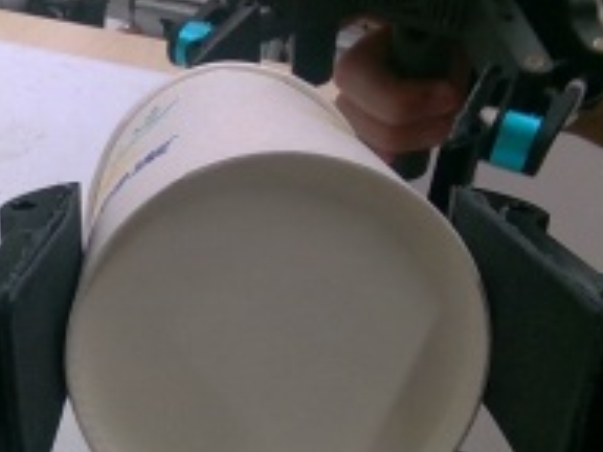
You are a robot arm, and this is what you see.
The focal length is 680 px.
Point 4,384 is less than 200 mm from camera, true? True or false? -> True
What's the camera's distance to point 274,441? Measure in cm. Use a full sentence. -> The distance from the camera to point 274,441 is 9.0 cm.
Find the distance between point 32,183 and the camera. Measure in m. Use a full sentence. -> From where the picture was taken, point 32,183 is about 0.343 m away.
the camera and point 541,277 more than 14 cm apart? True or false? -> False
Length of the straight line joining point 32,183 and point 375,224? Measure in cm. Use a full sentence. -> Measured point to point, point 32,183 and point 375,224 are 29.7 cm apart.
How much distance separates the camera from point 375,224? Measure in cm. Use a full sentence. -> Measured from the camera, point 375,224 is 8.6 cm away.
